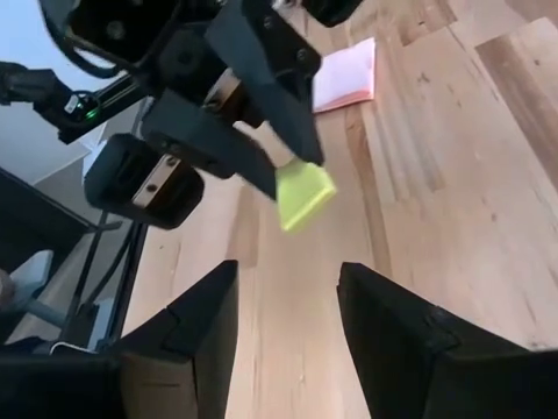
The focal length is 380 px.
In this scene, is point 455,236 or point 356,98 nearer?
point 455,236

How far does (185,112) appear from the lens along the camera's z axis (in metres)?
0.16

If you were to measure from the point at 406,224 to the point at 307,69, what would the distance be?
0.12 m

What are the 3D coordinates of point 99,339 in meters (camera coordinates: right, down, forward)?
(-0.148, 0.106, 0.299)

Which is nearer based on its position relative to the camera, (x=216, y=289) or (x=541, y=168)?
(x=216, y=289)

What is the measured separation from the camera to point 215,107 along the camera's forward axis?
0.16 metres

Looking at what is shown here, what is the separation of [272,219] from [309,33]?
242mm

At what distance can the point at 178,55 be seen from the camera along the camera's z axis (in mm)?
155

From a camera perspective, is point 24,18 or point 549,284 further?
point 24,18

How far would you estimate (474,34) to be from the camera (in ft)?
0.95

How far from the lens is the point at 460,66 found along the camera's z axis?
10.98 inches

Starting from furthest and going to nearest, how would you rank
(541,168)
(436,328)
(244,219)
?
(244,219) → (541,168) → (436,328)

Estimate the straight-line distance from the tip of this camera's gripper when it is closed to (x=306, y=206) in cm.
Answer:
2.7

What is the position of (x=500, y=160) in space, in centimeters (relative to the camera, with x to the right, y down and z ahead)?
(12.8, -2.9, 22.5)

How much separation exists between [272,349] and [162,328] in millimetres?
179

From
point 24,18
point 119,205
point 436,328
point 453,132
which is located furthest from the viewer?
point 24,18

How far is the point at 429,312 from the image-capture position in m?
0.07

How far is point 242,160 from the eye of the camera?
154mm

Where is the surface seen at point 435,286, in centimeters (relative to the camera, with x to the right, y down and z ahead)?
(8.3, 4.1, 20.4)

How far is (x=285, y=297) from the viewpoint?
24.7 cm

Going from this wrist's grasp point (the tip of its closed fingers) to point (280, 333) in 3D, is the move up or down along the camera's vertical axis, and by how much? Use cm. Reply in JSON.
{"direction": "down", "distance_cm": 5.8}

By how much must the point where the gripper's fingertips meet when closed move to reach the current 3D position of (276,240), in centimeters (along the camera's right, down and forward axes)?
(-0.7, 0.4, 16.8)

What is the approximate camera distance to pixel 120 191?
17.4 cm

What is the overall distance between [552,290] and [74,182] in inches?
112.55

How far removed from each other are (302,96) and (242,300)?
0.16m

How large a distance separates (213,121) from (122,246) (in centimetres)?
26.1

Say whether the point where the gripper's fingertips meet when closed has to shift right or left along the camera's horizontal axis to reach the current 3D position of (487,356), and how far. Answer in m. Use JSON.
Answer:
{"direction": "right", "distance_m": 0.024}
